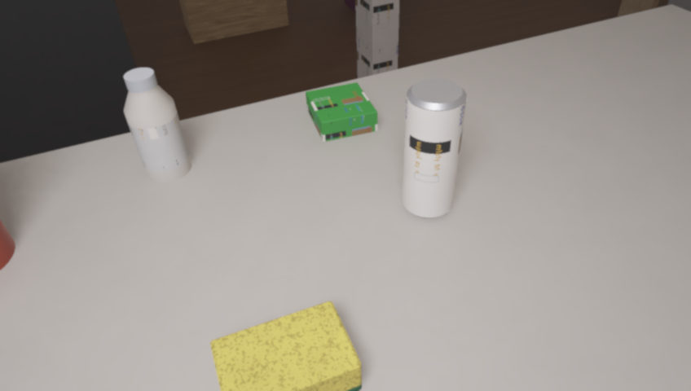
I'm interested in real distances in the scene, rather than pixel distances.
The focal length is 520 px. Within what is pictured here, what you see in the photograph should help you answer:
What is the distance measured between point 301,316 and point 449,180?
0.198m

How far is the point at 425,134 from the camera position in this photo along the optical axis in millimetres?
464

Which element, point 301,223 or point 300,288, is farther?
point 301,223

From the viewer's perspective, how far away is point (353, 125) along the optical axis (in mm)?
640

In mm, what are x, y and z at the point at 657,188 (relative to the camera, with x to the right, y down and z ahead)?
(332, -7, 554)

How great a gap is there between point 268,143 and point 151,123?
14.8 centimetres

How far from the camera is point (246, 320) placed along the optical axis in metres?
0.445

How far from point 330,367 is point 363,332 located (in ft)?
0.220

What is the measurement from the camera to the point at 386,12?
6.610ft

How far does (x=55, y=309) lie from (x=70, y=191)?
0.172 metres

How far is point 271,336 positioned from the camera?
1.285ft

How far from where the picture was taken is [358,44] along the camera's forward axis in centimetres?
220.5

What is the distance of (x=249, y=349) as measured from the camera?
38.3 cm

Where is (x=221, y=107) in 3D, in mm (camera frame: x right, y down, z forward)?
(-599, -423, 2517)

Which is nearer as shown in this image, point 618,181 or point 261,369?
point 261,369

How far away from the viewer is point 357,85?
2.264 ft

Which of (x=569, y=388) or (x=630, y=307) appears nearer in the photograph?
(x=569, y=388)
